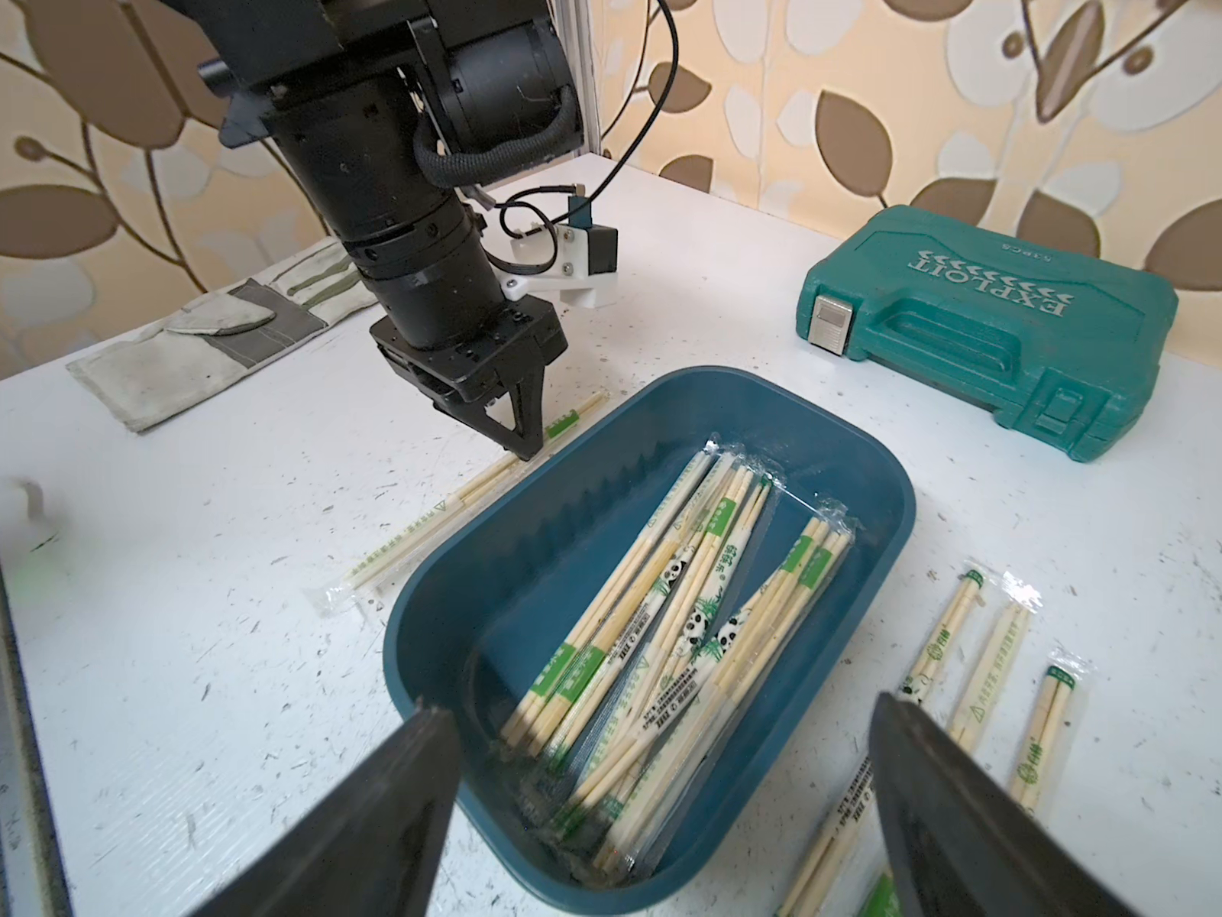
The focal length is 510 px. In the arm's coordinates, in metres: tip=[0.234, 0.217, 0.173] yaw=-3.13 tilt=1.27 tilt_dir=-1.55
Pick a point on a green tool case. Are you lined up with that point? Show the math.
Green tool case: pixel (1032, 329)
Spot straight below the gripper: (663, 863)
Offset right in the picture ≈ 0.270 m
Offset up in the picture ≈ 0.296 m
Picture right, in the arm's axes = (cos(yaw), sin(yaw)) = (cos(-3.13), sin(-3.13)) = (-1.000, -0.012)
Picture up, in the arm's axes = (-sin(yaw), cos(yaw)) = (0.012, -1.000)
Move = offset right * picture right + offset up * picture up = 0.270 * (-1.000, -0.012) + 0.296 * (0.012, -1.000) = (-0.266, -0.299) m
Target = tip + move = (0.234, 0.217) + (-0.266, -0.299) = (-0.032, -0.082) m
Distance to move = sqrt((-0.266)^2 + (-0.299)^2) = 0.400 m
Lined up (within 0.02 m)? 0.400 >= 0.02, so no
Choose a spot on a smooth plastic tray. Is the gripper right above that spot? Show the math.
Smooth plastic tray: pixel (498, 594)
Spot straight below the gripper: (663, 863)
Offset right in the picture ≈ -0.091 m
Offset up in the picture ≈ 0.118 m
Picture right, in the arm's axes = (cos(yaw), sin(yaw)) = (cos(-3.13), sin(-3.13)) = (-1.000, -0.012)
Picture up, in the arm's axes = (-sin(yaw), cos(yaw)) = (0.012, -1.000)
Move = offset right * picture right + offset up * picture up = -0.091 * (-1.000, -0.012) + 0.118 * (0.012, -1.000) = (0.092, -0.117) m
Target = tip + move = (0.234, 0.217) + (0.092, -0.117) = (0.326, 0.100) m
Distance to move = sqrt(0.092^2 + (-0.117)^2) = 0.149 m
Lined up (within 0.02 m)? 0.149 >= 0.02, so no
